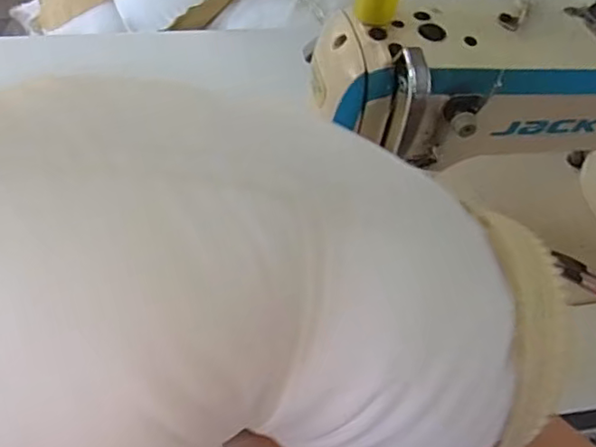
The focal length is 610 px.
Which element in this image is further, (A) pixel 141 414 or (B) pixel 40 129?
(B) pixel 40 129

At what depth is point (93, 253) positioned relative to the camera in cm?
11.3

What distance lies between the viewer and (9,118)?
140 millimetres

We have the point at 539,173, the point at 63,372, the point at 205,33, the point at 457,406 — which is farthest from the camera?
the point at 205,33

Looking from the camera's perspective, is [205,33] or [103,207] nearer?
[103,207]

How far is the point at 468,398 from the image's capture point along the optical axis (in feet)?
0.517

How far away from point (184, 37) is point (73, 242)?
0.679 meters

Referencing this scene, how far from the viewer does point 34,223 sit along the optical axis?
0.112m

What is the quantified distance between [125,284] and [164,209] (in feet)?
0.059

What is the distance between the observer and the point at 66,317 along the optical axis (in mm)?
107

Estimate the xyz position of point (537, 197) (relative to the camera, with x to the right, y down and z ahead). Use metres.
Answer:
(0.241, -0.029, 0.621)

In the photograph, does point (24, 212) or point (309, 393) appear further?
point (309, 393)

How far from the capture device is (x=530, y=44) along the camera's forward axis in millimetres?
377

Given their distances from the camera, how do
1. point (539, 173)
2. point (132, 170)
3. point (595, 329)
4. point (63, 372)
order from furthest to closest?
1. point (539, 173)
2. point (595, 329)
3. point (132, 170)
4. point (63, 372)

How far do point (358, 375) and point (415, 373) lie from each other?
0.015 m

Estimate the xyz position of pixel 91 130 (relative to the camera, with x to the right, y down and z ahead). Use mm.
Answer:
(-49, -22, 139)

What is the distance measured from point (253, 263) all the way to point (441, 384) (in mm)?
58

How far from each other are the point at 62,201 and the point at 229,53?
67.8 cm

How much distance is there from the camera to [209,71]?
0.767m

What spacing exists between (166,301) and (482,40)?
321 mm

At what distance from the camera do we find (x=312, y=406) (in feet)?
0.478

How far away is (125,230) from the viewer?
118 millimetres

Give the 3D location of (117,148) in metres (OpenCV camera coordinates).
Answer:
(-0.041, -0.017, 0.133)
